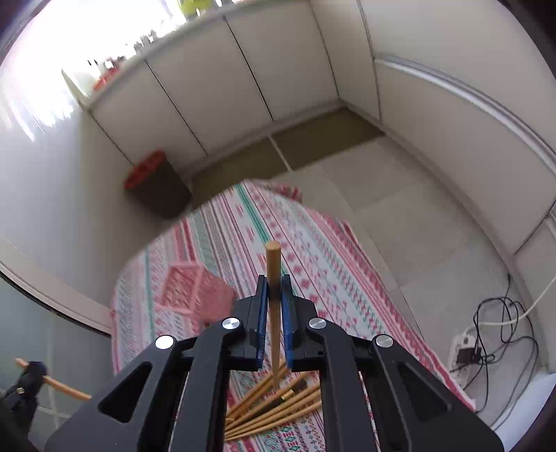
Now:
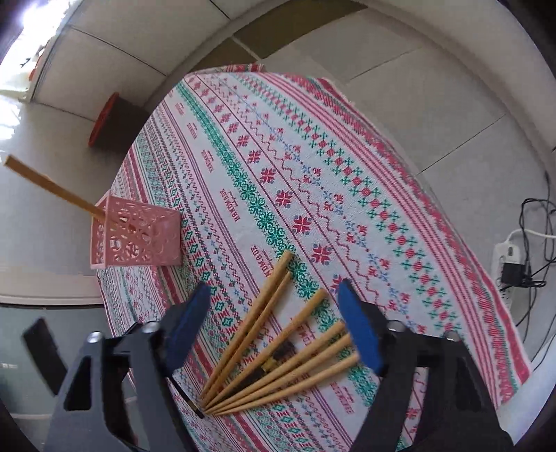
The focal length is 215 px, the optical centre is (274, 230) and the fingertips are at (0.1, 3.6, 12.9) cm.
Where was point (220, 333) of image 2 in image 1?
[251, 375]
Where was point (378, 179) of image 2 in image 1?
[367, 295]
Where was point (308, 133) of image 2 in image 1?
[333, 263]
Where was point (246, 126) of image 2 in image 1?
[293, 247]
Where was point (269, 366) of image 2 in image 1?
[286, 395]
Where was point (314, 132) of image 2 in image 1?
[336, 263]
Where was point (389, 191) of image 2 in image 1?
[371, 301]
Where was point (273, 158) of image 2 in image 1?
[310, 274]
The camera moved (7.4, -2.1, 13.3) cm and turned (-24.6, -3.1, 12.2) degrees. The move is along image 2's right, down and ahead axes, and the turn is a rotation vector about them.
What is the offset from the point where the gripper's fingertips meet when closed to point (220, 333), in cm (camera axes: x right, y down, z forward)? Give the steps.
Match in image 1: (251, 375)
Lens distortion: too large to triangulate
Depth ~ 20.7 cm
Right of the camera ~ -5.9 cm
Down from the camera ~ 11.1 cm
From the fingertips = (right, down, depth) - fingertips = (-5.9, 11.1, 20.7) - (0.1, 3.6, 12.9) = (-6.0, 7.5, 7.8) cm
Would closing now pinch that exact spot? no
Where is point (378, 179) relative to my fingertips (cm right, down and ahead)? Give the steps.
Match in image 1: (367, 295)
Lens distortion: too large to triangulate
Depth ~ 14.9 cm
Right of the camera ~ 8.0 cm
Down from the camera ~ -3.9 cm
From the fingertips = (right, down, depth) - fingertips = (8.0, -3.9, 14.9) - (0.1, 3.6, 12.9) = (7.9, -7.5, 2.0) cm
Would closing now pinch that exact spot? no
